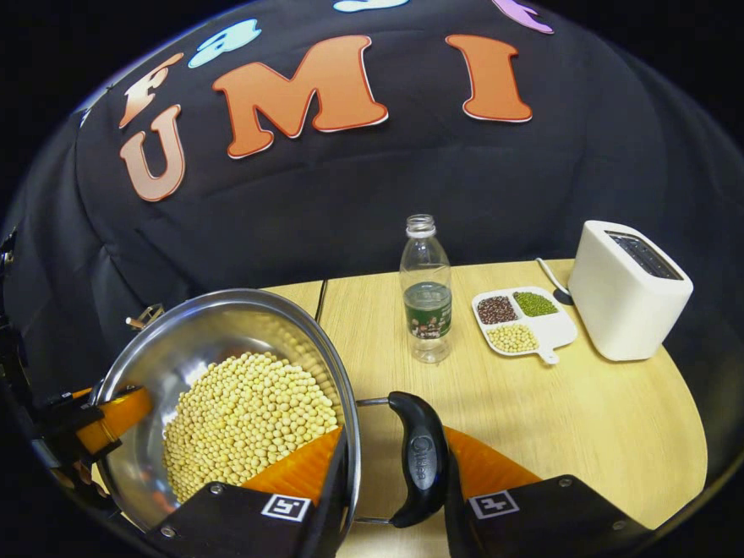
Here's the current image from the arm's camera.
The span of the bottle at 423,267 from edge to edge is 5 cm.
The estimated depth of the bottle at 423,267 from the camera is 28 cm.
